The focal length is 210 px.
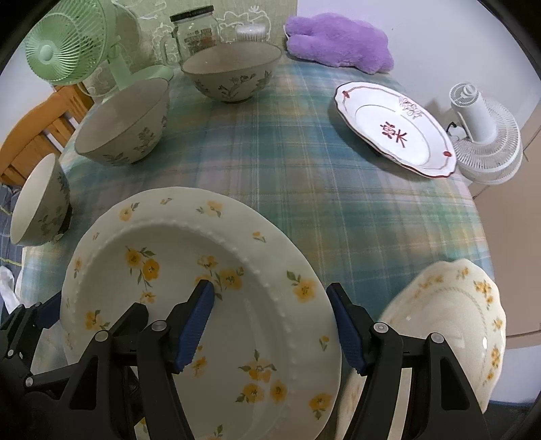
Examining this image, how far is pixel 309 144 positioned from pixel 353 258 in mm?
128

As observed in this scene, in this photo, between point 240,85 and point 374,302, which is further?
point 240,85

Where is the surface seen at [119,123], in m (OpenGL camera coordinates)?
(-0.192, 0.138, -0.189)

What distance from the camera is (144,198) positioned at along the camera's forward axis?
4.61 inches

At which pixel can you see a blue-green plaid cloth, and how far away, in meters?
(304,189), 0.186 meters

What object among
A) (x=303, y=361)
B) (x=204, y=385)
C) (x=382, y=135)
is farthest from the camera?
(x=382, y=135)

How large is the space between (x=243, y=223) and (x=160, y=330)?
67 millimetres

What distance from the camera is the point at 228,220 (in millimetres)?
110

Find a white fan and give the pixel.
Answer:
[487,138]

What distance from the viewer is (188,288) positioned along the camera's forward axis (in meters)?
0.125

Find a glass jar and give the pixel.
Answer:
(198, 32)

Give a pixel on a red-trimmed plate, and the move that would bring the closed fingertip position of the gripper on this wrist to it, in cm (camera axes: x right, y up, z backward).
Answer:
[395,128], offset (17.0, 17.5, -8.9)

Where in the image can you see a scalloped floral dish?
(449,321)

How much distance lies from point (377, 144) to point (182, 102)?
27.2 centimetres

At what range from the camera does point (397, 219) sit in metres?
0.174

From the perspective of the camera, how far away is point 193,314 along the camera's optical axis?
83 millimetres

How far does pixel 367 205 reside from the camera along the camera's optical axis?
0.180 metres

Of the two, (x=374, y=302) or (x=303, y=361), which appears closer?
(x=303, y=361)

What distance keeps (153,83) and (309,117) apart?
200 millimetres

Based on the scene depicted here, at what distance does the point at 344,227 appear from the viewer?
0.563 ft

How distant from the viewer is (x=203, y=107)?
241 millimetres

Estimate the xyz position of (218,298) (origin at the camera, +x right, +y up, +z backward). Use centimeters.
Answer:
(-3.0, -4.1, -12.0)
